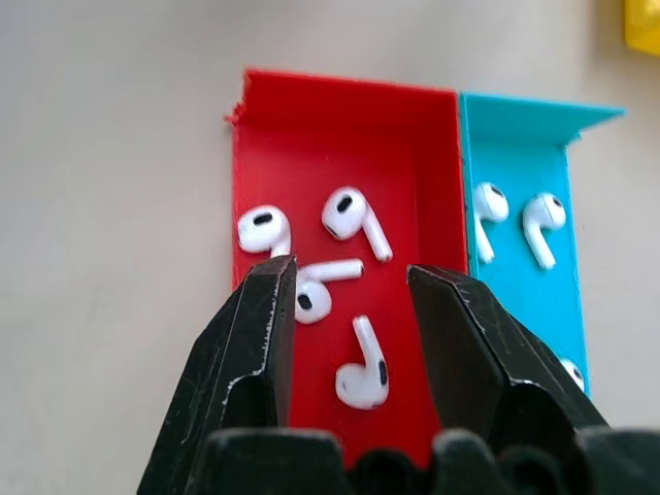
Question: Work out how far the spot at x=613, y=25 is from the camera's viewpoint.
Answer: about 8.3 in

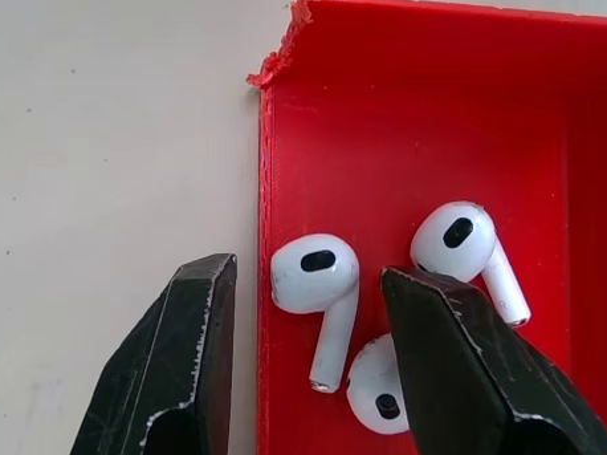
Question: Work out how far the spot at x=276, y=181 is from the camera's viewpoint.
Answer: about 4.5 in

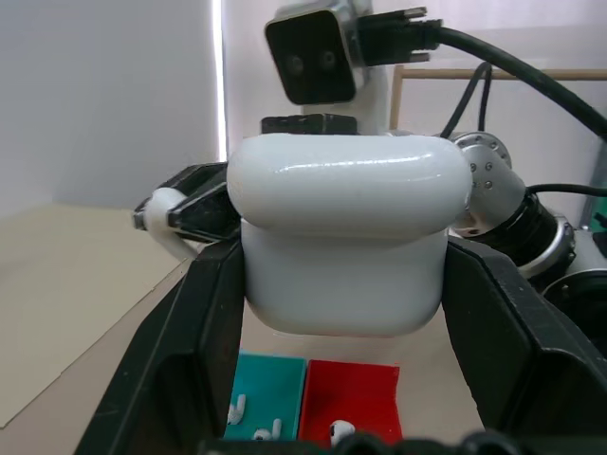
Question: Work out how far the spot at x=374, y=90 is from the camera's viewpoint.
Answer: about 6.3 in

